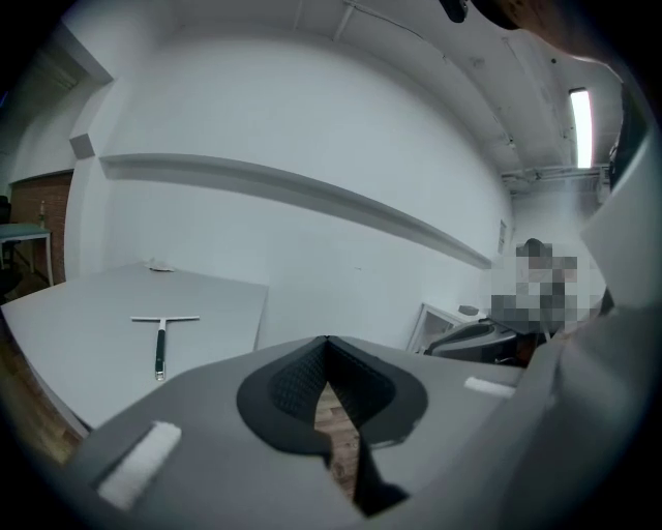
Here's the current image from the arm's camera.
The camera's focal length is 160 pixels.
Give me the depth of pixel (377, 269). Round it. Say it as you would aloud.
one hundred twenty-seven centimetres

Tell me which of pixel (294, 272) and pixel (224, 321) is more distant from the lens.
pixel (294, 272)

what is distance between pixel (280, 257) and pixel (224, 321)
Round it. Say it as you would aloud.
fifty-nine centimetres

